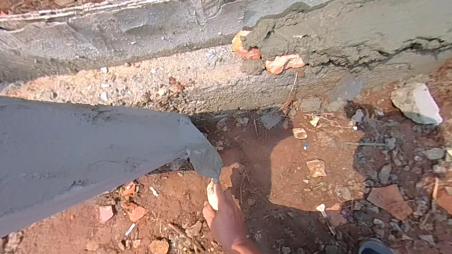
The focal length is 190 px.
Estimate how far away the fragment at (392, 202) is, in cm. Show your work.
Endpoints: (372, 188), (411, 213)
Actual span ≈ 12.7 cm
Span in the image = √((411 − 372)² + (213 − 188)²) = 46 px
Depth = focal length × actual span ÷ span in the image = 190 × 12.7 ÷ 46 = 52.5 cm
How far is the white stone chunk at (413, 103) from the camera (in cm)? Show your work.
Endpoints: (413, 82), (436, 124)
Actual span ≈ 14.4 cm
Span in the image = √((436 − 413)² + (124 − 82)²) = 48 px
Depth = focal length × actual span ÷ span in the image = 190 × 14.4 ÷ 48 = 57.0 cm
